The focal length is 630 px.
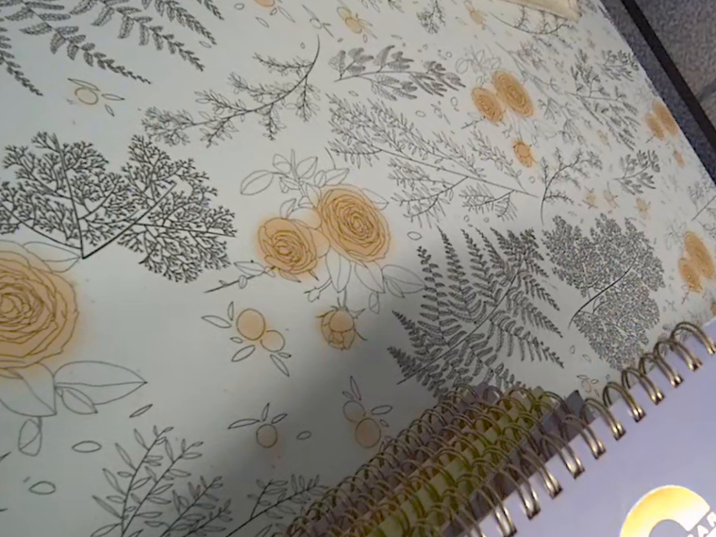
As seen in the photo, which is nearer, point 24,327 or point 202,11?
point 24,327

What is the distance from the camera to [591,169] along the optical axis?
48.3cm

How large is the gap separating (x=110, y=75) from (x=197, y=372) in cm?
12.3

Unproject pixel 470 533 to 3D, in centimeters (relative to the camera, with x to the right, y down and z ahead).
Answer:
(2.9, 6.2, 15.2)

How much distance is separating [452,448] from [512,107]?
0.964 ft

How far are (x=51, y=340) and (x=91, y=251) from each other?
0.114 ft

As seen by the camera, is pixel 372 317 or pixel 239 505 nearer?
pixel 239 505

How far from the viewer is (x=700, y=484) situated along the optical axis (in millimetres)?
168

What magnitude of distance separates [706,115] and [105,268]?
66.8cm

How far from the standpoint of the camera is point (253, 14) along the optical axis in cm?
35.0

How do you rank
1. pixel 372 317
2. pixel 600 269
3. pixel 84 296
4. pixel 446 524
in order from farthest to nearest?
pixel 600 269
pixel 372 317
pixel 84 296
pixel 446 524

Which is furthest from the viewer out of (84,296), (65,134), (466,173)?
(466,173)

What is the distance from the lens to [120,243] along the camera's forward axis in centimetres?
24.7

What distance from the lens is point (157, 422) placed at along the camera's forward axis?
221mm

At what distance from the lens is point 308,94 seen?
1.128 feet

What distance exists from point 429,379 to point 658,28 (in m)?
0.593

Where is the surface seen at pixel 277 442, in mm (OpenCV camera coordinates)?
(-27, 61, 239)

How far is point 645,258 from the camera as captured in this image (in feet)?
1.526

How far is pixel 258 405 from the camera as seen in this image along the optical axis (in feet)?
0.796

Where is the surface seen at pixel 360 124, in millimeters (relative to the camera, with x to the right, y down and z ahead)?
(5, -71, 355)

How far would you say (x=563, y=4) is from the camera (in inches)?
23.46

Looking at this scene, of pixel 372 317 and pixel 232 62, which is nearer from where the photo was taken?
pixel 372 317

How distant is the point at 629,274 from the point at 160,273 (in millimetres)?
331
